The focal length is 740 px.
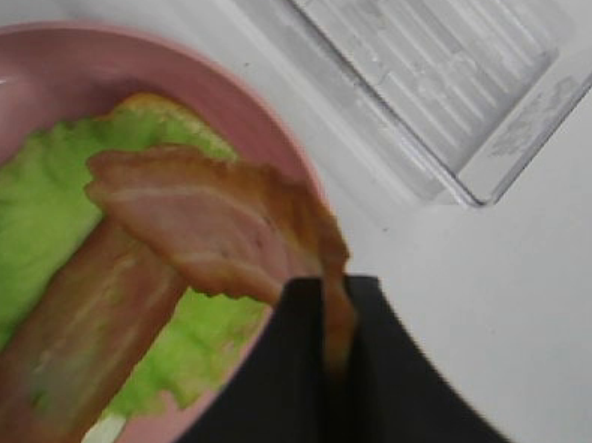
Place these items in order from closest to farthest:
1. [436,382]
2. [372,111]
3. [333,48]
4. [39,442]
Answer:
[436,382]
[39,442]
[333,48]
[372,111]

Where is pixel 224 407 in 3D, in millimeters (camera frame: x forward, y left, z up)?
(83, 8, -20)

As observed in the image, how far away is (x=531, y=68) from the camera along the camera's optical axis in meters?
0.39

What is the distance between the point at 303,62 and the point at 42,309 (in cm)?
16.2

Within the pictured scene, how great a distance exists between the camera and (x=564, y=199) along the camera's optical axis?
0.39 meters

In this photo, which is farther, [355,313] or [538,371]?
[538,371]

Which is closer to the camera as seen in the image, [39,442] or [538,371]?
[39,442]

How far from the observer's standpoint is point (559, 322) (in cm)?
38.2

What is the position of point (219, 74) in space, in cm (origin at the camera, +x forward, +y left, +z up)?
(30.7, 3.2, 6.2)

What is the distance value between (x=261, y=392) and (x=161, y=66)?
0.25 meters

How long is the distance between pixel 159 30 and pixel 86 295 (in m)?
0.13

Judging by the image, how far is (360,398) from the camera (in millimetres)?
87

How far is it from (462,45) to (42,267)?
232mm

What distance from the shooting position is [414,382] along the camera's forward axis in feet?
0.29

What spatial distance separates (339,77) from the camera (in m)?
0.36

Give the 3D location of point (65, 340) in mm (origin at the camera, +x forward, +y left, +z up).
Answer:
(281, 84, -43)

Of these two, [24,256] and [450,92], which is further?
[450,92]

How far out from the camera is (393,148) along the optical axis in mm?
363

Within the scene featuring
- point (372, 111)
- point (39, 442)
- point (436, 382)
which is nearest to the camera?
point (436, 382)

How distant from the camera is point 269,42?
350mm

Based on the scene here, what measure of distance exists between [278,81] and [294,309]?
25.7 centimetres

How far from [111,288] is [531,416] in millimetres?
215

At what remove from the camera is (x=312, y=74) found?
354mm
